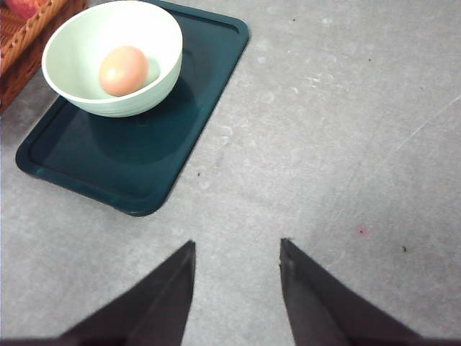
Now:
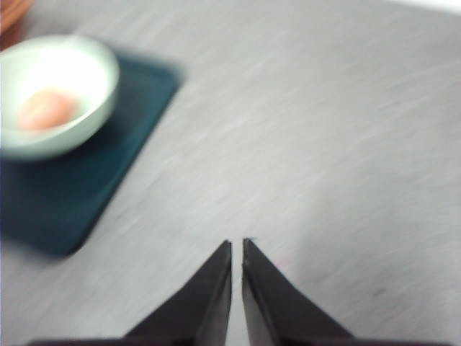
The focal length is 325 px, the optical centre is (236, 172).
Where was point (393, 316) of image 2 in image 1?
out of view
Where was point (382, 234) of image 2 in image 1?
out of view
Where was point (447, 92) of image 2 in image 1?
out of view
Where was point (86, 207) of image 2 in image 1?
[166, 166]
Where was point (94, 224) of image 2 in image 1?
[174, 182]
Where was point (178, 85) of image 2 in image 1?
[250, 38]
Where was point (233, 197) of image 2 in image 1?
[309, 160]
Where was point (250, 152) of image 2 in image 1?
[327, 111]
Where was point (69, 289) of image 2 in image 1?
[156, 242]
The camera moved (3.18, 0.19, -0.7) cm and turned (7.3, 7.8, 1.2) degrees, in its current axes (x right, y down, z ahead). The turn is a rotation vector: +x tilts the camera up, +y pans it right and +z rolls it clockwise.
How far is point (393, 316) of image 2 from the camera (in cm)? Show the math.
Match in image 1: out of view, so can't triangulate
Depth ≈ 28.2 cm
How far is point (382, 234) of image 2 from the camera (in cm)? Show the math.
Match in image 1: out of view, so can't triangulate
Depth ≈ 32.5 cm
